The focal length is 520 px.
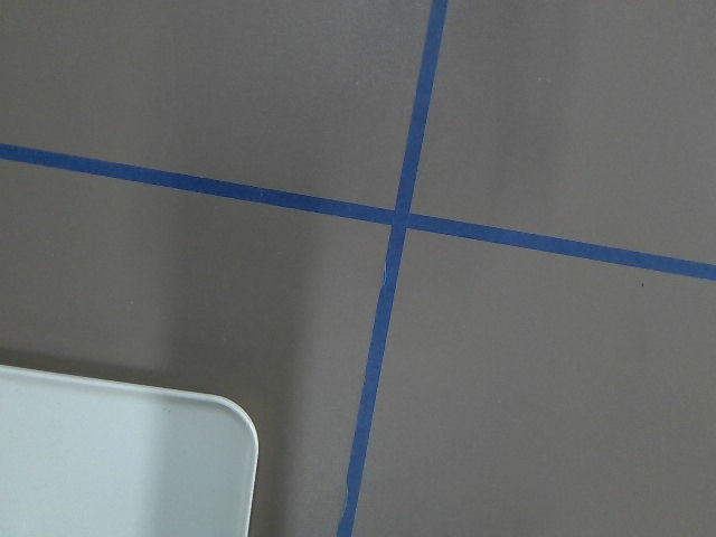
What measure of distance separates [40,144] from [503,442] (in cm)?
36.7

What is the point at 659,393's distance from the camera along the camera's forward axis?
1.143 ft

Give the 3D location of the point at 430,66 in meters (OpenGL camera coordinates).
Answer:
(0.047, 0.131, -0.336)

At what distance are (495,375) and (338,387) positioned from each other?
106mm

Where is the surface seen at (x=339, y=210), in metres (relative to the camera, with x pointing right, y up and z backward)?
(-0.012, 0.037, -0.341)

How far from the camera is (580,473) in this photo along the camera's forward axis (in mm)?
351

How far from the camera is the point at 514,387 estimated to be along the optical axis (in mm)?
348

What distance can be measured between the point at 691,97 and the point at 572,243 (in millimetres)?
123

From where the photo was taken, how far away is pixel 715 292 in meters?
0.345

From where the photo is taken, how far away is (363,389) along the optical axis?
34.8 cm

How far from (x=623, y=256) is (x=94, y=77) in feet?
1.209

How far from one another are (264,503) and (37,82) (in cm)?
31.9

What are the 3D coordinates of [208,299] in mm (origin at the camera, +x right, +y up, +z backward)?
(-100, -22, -345)

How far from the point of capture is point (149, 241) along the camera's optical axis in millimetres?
343

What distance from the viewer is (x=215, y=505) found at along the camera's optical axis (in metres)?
0.349

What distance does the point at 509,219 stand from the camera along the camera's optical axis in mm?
342

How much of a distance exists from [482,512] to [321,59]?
323 millimetres

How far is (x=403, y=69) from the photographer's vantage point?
1.104ft
